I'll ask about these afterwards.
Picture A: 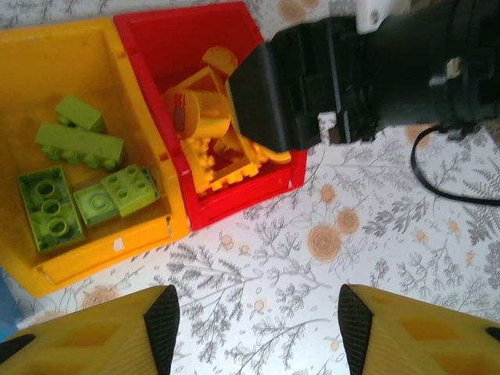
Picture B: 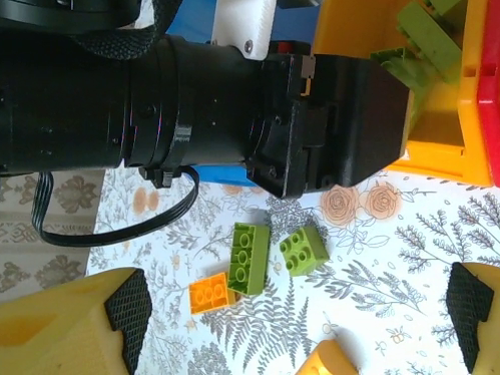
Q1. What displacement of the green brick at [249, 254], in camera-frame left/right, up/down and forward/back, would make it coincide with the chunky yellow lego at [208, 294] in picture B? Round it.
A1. left 4 centimeters, down 5 centimeters and forward 3 centimeters

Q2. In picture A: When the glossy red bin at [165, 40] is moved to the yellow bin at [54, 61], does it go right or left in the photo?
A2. left

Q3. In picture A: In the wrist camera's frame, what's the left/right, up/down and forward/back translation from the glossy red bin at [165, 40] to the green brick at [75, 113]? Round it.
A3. left 7 centimeters, down 7 centimeters and back 2 centimeters

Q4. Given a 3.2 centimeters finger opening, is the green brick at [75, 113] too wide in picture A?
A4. no

